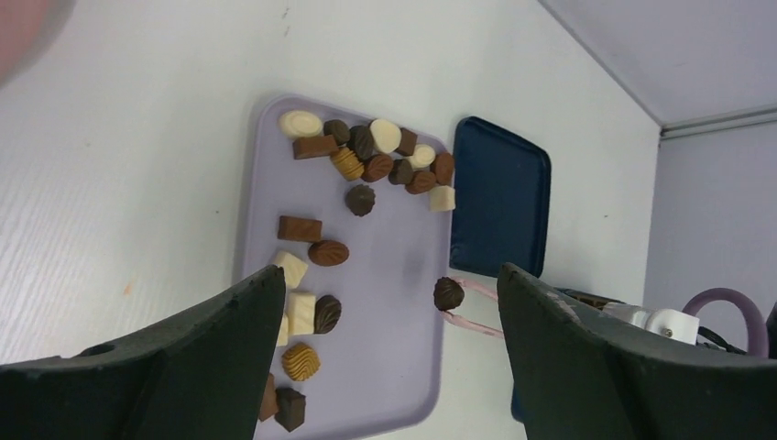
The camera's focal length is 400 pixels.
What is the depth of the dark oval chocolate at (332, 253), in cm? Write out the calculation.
Real size ≈ 3.6 cm
Edges: (308, 253), (348, 253)
Apparent size = 348 − 308 = 40 px
Depth = focal length × real size ÷ apparent size = 400 × 3.6 ÷ 40 = 36.0 cm
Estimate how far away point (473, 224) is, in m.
0.475
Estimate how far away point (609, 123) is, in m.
0.690
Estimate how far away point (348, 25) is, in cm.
38.2
